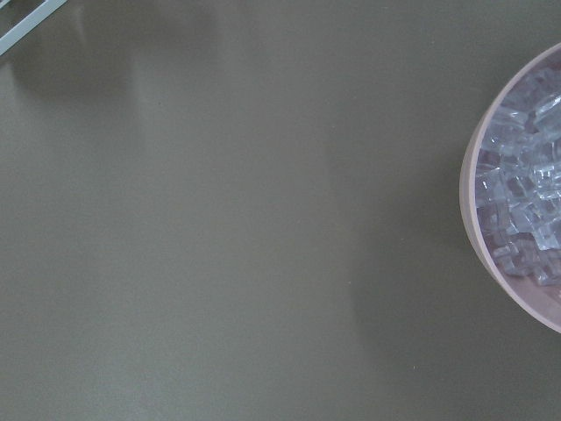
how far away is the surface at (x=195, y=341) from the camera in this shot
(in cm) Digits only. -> 36
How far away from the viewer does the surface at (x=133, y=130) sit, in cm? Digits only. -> 36
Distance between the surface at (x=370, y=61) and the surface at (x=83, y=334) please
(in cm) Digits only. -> 35
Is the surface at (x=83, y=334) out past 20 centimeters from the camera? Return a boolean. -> True
